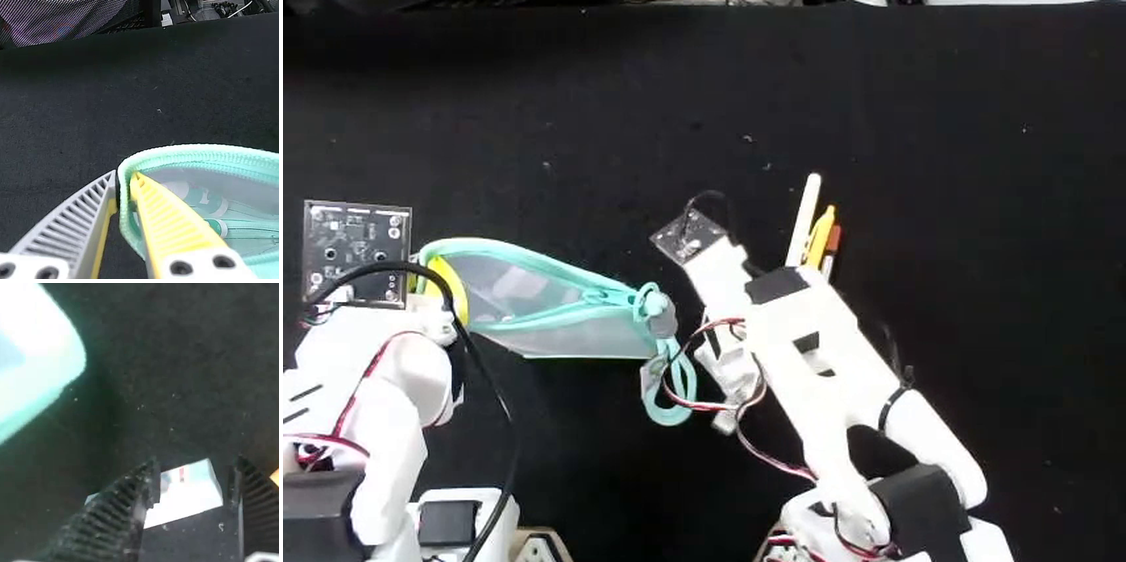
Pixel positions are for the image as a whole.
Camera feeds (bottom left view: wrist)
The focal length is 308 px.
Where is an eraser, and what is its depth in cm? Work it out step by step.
Location: (183, 497)
Opposite edges: (171, 469), (185, 517)
Size in pixels = √((185 − 171)² + (517 − 469)²) = 50 px
True size ≈ 2.4 cm
Depth = focal length × true size ÷ size in pixels = 308 × 2.4 ÷ 50 = 14.8 cm
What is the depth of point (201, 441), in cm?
13.6
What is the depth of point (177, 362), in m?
0.122
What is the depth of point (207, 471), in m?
0.136
